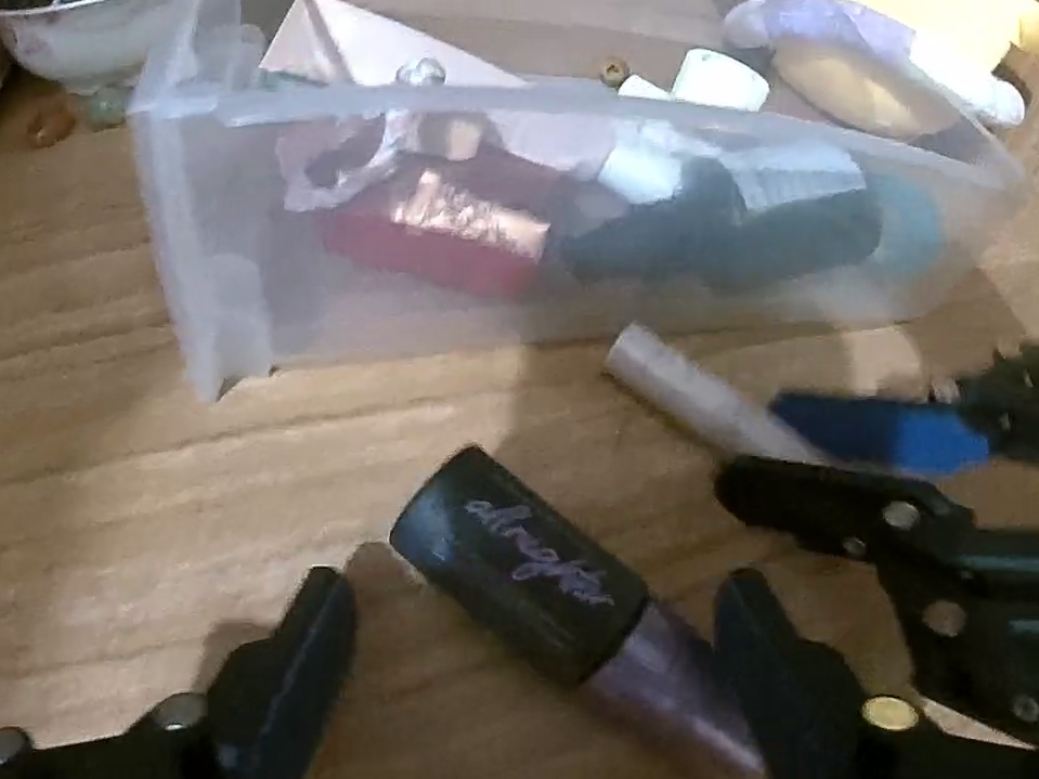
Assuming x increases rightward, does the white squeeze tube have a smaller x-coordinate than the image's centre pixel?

No

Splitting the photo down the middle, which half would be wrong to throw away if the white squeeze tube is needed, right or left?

Right

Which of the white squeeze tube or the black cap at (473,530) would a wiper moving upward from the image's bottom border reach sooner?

The black cap

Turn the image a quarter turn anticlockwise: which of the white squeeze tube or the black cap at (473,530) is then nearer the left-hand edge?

The white squeeze tube

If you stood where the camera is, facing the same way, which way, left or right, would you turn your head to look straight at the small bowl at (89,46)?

Left

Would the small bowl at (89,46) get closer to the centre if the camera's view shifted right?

No

